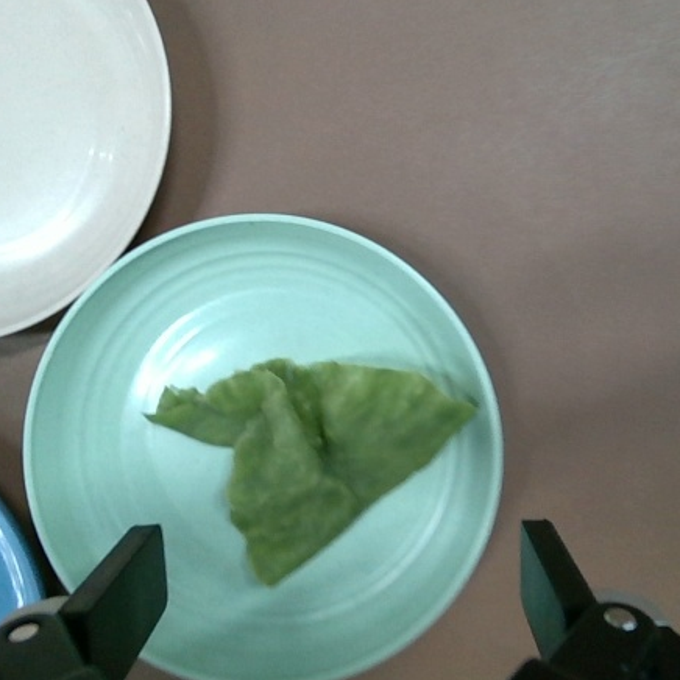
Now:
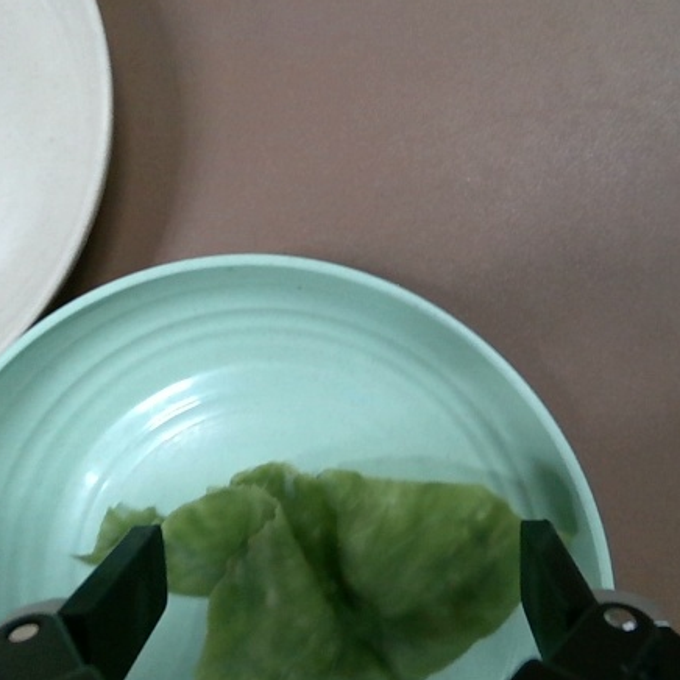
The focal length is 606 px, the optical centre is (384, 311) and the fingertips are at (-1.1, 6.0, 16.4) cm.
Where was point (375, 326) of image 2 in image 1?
[350, 266]
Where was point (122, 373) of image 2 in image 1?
[174, 294]
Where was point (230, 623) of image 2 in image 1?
[248, 460]
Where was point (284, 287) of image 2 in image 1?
[288, 237]
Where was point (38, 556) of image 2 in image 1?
[117, 417]
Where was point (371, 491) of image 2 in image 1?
[344, 372]
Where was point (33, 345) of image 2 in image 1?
[114, 275]
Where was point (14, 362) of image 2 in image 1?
[103, 285]
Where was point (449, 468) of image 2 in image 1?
[398, 363]
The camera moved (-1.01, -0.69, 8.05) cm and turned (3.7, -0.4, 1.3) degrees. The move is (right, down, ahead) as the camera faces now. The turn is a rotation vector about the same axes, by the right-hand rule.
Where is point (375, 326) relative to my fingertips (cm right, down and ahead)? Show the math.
Same point in image 1: (350, 266)
Lens distortion: small
Without the rotation = (350, 266) rotated by (-3.7, 0.4, -1.3) degrees = (354, 306)
Shift in x = 354 - 375 = -21 px
Pixels from centre = 354 - 384 = -30 px
Depth = (focal length * move right - pixels from centre * move ahead) / shift = (606 * (-1.01) - (-30) * 8.05) / (-21) = (-612.06 - (-241.5)) / (-21) = -370.56 / (-21) = 17.6 cm
Right of the camera = (x - centre x) * depth / focal length = (375 - 384) * 17.6 / 606 = -0.3 cm
Down from the camera = (y - centre y) * depth / focal length = (326 - 311) * 17.6 / 606 = 0.4 cm
Offset = (right, down, depth) - fingertips = (-0.3, 0.4, 17.6) - (-1.1, 6.0, 16.4) = (0.8, -5.6, 1.2) cm
Would closing now pinch that exact spot? no
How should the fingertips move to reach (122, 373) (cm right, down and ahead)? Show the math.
Same point in image 1: (174, 294)
Lens distortion: small
Without the rotation = (174, 294) rotated by (-3.7, 0.4, -1.3) degrees = (179, 338)
Shift in x = 179 - 122 = 57 px
Pixels from centre = 179 - 384 = -205 px
Depth = (focal length * move right - pixels from centre * move ahead) / shift = (606 * (-1.01) - (-205) * 8.05) / 57 = (-612.06 - (-1650.25)) / 57 = 1038.19 / 57 = 18.2 cm
Right of the camera = (x - centre x) * depth / focal length = (122 - 384) * 18.2 / 606 = -7.9 cm
Down from the camera = (y - centre y) * depth / focal length = (373 - 311) * 18.2 / 606 = 1.9 cm
Offset = (right, down, depth) - fingertips = (-7.9, 1.9, 18.2) - (-1.1, 6.0, 16.4) = (-6.8, -4.1, 1.8) cm
Would closing now pinch that exact spot? no
